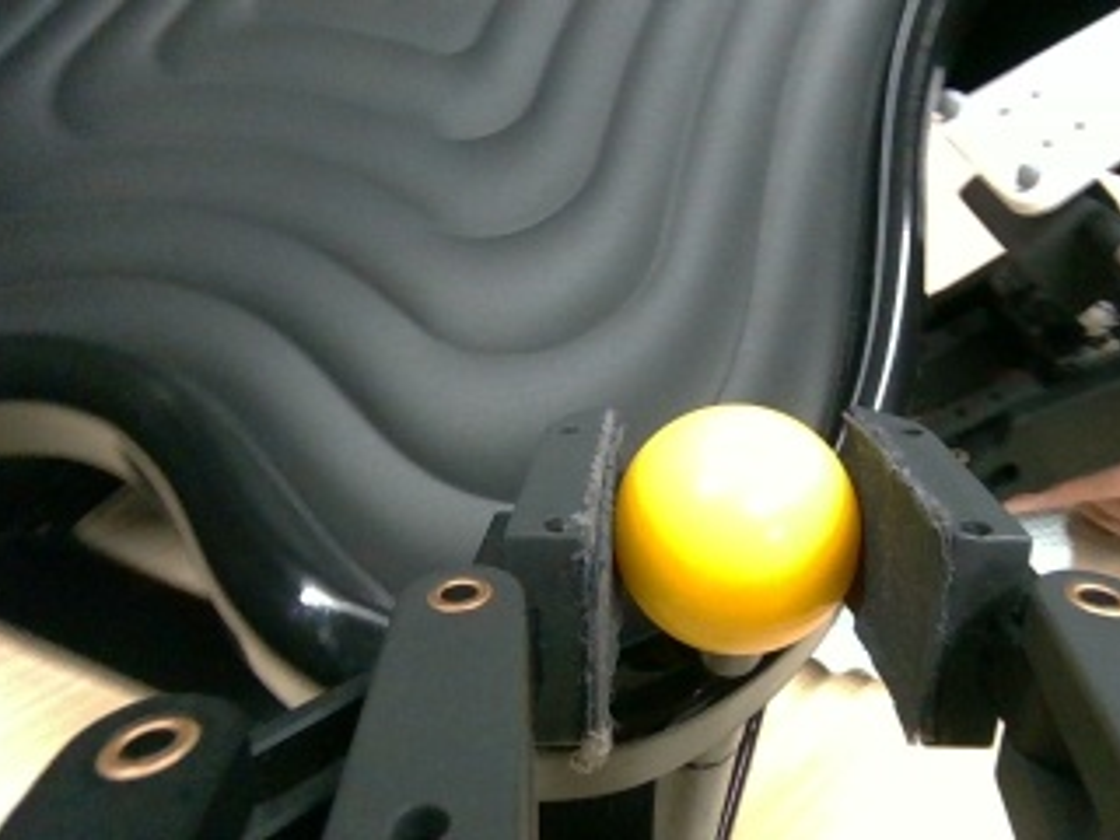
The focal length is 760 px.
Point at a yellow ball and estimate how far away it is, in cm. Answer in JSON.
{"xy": [740, 516], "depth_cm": 8.8}
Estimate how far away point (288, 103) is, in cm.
19.3
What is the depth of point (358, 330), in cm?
15.6
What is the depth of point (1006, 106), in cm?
18.0
